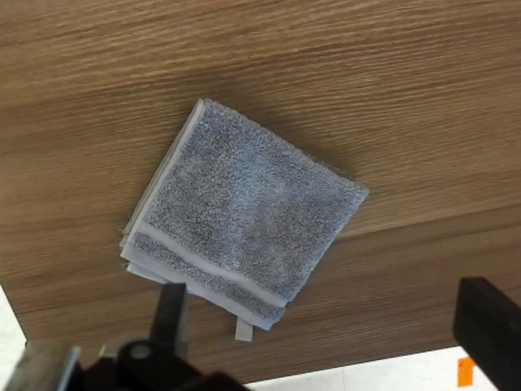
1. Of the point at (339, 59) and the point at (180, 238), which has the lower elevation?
point at (339, 59)
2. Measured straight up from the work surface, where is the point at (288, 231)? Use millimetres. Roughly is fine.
32
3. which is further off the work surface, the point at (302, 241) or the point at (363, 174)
point at (302, 241)
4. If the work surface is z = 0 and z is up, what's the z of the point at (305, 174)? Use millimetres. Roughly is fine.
30
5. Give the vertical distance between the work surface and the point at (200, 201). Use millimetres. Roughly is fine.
29
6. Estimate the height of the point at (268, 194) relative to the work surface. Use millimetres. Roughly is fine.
27
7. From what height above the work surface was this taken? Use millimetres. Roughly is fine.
419
